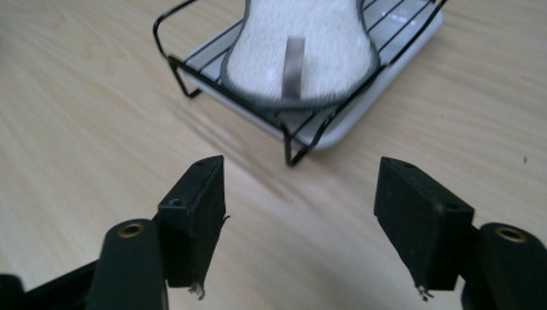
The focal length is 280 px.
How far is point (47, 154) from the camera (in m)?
0.21
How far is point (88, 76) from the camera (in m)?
0.25
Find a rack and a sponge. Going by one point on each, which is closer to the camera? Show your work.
Rack: at (403, 22), depth ≈ 24.0 cm
Sponge: at (324, 22), depth ≈ 17.7 cm
Comparison: 17.7 < 24.0
Answer: sponge
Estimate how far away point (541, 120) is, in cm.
18.7
